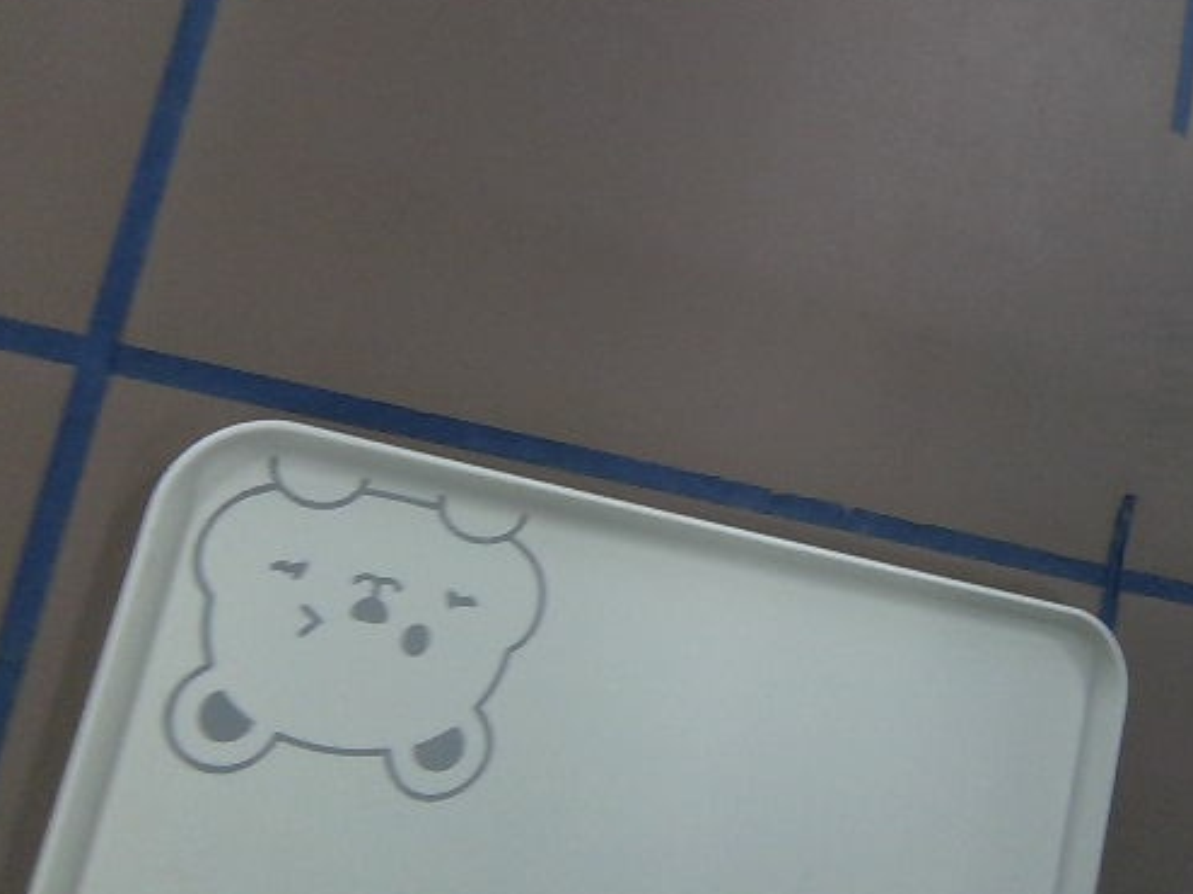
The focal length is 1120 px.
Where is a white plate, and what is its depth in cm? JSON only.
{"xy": [443, 730], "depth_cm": 37.7}
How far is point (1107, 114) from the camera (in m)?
0.51
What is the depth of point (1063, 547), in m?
0.48
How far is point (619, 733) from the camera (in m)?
0.40
